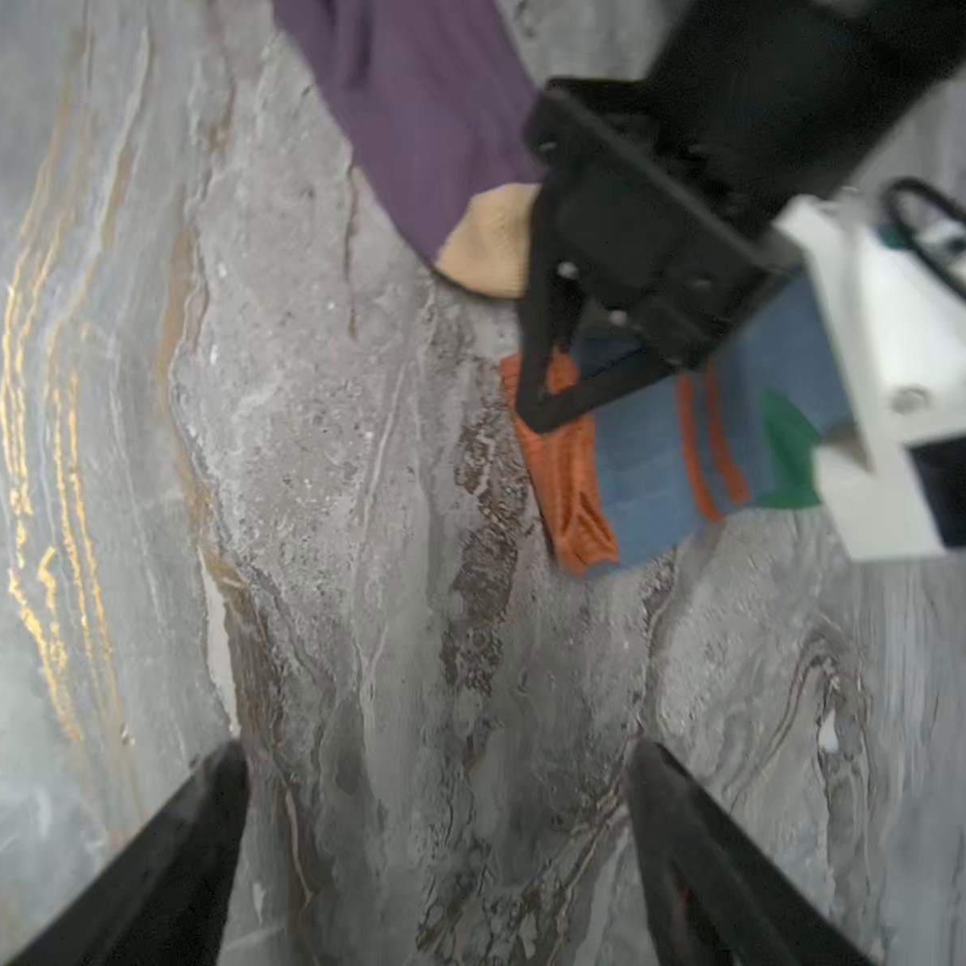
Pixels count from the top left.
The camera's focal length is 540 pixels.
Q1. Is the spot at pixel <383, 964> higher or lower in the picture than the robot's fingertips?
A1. lower

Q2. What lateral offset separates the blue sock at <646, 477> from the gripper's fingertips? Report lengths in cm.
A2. right by 9.3 centimeters

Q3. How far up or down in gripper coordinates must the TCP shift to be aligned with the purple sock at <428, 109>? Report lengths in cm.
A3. up by 11.0 centimeters

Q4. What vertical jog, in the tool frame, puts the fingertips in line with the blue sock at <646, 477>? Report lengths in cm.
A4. down by 2.2 centimeters

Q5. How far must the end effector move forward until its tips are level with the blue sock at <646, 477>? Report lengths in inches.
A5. 5.8 inches

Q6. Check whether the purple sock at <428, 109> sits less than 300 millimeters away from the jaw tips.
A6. yep

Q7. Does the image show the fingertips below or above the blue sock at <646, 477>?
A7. below

